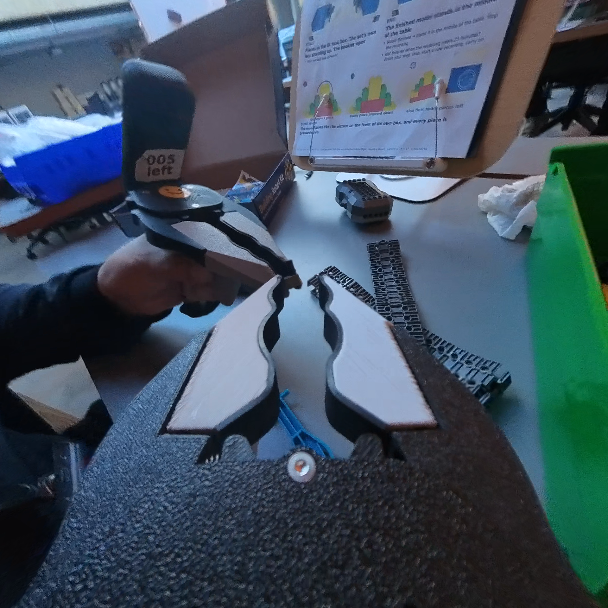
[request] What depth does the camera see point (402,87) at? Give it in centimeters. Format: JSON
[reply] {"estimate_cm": 33.5}
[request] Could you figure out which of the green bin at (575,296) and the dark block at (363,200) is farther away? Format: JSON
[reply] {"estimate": "dark block"}
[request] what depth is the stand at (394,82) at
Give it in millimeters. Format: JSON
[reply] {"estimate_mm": 339}
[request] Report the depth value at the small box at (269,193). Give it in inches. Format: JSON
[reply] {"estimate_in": 18.2}
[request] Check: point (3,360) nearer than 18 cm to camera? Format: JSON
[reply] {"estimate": false}
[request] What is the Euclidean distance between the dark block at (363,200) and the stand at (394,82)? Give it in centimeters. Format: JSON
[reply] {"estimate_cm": 15.5}
